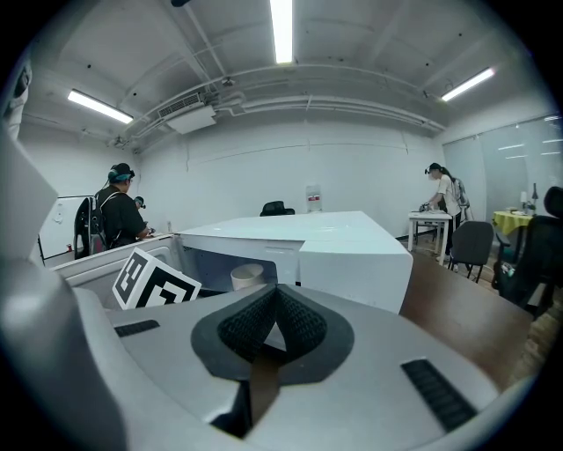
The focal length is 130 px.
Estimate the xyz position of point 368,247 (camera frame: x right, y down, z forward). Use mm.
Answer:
(76, 23, 101)

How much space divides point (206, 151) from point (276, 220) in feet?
9.668

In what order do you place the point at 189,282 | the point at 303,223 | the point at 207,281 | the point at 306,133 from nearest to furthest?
the point at 189,282 < the point at 303,223 < the point at 207,281 < the point at 306,133

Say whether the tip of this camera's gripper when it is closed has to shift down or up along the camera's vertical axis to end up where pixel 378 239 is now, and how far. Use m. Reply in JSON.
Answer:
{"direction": "up", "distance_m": 0.035}

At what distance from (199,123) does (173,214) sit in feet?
6.719

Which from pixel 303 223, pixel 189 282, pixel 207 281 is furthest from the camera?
pixel 207 281

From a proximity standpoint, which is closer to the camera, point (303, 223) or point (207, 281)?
point (303, 223)

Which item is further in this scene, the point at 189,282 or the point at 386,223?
the point at 386,223

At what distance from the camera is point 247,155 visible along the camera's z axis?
93.12 inches

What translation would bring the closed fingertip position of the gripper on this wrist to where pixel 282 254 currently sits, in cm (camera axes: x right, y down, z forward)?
(1.1, -1.3, 5.5)

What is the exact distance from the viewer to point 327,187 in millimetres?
2330

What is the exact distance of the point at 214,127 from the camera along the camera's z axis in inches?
90.64

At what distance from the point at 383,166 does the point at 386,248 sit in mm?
3129

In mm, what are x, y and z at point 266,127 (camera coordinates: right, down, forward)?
(-242, -1828, 2268)

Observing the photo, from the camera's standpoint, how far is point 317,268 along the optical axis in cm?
11.1

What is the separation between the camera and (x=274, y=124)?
225.2cm

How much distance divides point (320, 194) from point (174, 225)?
325.2cm

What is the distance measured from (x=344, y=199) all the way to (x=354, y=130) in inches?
56.62

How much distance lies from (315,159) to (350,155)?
0.713 m

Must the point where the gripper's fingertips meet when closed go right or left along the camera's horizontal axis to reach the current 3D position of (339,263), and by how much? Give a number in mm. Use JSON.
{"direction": "right", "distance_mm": 56}

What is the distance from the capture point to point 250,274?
29.2 cm

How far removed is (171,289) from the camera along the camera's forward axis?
109mm

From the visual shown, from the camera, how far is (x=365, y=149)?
2185 millimetres

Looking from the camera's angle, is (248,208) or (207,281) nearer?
(207,281)

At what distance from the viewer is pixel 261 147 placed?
91.69 inches

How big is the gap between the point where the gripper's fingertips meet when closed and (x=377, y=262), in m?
0.088

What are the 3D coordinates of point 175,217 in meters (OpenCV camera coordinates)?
(-2.408, -0.102, 2.633)
